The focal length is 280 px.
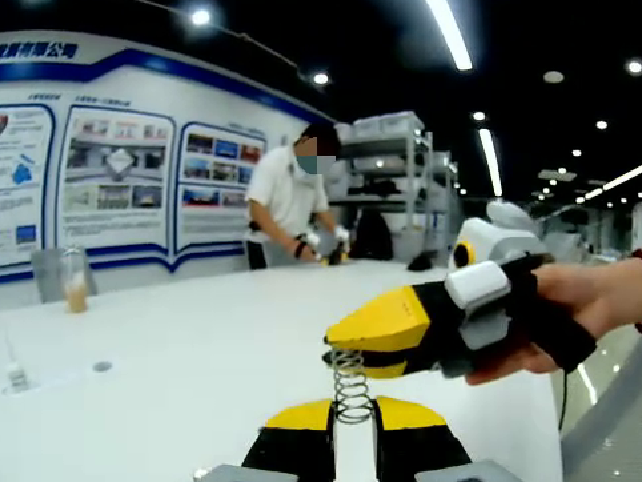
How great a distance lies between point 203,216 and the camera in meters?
2.310

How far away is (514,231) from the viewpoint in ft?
0.583

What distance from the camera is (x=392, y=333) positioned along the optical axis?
0.121 m

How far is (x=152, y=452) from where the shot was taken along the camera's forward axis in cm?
18.7

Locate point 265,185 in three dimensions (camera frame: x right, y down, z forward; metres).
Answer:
(-0.284, -0.284, 1.413)

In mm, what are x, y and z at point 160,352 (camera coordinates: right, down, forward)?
(-295, 191, 423)

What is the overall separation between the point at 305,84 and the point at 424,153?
168.2cm

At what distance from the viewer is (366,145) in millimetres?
2530

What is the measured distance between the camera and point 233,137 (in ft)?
8.127

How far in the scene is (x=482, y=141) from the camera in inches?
163.07

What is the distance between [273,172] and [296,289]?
71.4cm

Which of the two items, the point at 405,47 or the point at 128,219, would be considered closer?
the point at 128,219

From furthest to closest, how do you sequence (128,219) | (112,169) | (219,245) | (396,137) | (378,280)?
(219,245) → (396,137) → (128,219) → (112,169) → (378,280)

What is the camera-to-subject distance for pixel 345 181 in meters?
2.792

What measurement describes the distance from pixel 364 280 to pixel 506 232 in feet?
3.325

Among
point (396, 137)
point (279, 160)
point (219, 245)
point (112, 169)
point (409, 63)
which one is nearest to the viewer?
point (279, 160)

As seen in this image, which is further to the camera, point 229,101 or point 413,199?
point 229,101

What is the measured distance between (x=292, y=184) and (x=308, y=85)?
2.354 metres

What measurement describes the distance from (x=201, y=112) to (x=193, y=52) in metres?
0.624

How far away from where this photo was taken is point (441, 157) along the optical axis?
3238 mm

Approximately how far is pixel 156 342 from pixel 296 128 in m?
3.068

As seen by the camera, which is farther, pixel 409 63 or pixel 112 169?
pixel 409 63

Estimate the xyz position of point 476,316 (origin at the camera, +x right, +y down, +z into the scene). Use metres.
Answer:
(0.079, 0.037, 0.125)
